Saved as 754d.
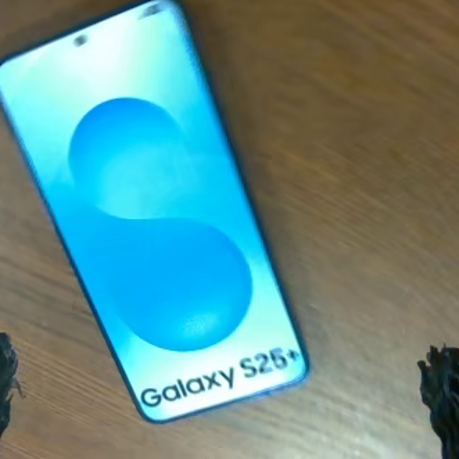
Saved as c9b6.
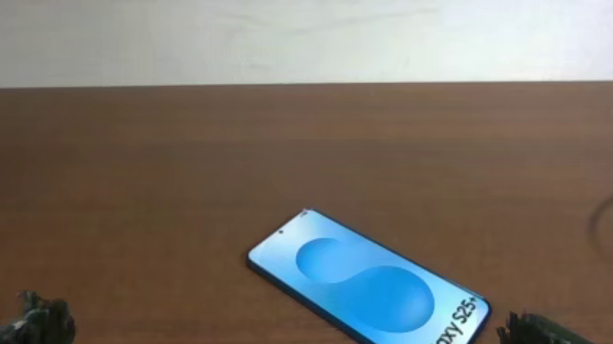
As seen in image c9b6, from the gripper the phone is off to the right.
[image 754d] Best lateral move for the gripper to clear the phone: right.
